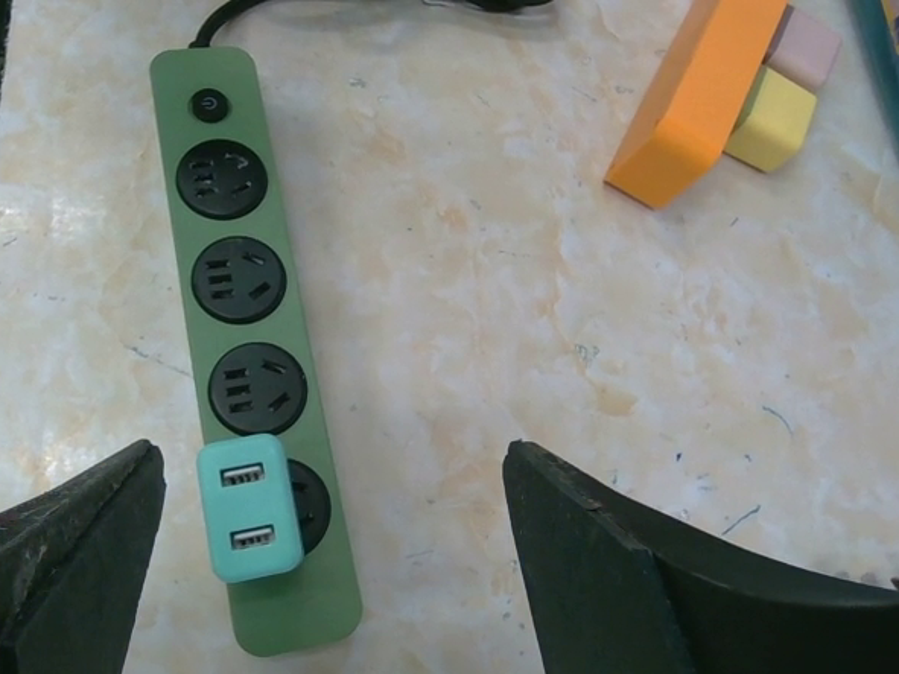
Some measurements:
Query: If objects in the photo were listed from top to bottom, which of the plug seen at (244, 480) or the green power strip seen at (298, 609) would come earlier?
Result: The plug
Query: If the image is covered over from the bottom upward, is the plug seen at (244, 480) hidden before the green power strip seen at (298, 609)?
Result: No
